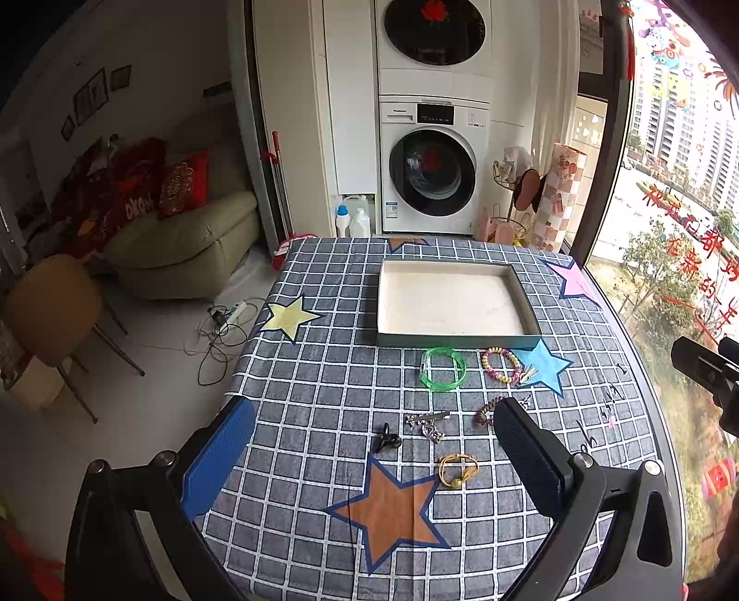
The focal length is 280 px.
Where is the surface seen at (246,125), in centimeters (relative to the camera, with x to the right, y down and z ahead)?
(-59.1, -89.3, 102.3)

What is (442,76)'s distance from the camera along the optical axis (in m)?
1.023

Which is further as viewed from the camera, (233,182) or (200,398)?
(233,182)

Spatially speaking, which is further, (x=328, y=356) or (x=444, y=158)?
(x=444, y=158)

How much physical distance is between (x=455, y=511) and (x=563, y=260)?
2.211 feet

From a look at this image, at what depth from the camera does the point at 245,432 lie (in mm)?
99

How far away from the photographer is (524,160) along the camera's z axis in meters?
1.178

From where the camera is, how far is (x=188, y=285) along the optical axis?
46.34 inches

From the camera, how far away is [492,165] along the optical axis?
1.355m

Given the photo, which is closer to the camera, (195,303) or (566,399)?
(566,399)

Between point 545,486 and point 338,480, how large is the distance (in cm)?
31.9

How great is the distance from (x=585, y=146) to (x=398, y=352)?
156.3cm

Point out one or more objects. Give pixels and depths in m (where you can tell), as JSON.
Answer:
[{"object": "pink-yellow bead bracelet", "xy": [500, 365]}, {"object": "green bangle", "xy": [442, 369]}, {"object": "silver clip", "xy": [427, 418], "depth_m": 0.373}, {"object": "shallow white tray", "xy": [455, 341], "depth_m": 0.448}, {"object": "sofa", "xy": [185, 240], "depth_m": 1.013}, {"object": "black clip", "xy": [387, 443], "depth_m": 0.355}]

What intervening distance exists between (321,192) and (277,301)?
910mm

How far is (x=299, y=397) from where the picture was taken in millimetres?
411

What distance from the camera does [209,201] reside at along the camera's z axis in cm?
130.0

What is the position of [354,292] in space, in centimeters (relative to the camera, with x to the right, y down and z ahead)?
(-3.6, -4.8, 57.2)

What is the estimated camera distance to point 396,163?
1.390 m
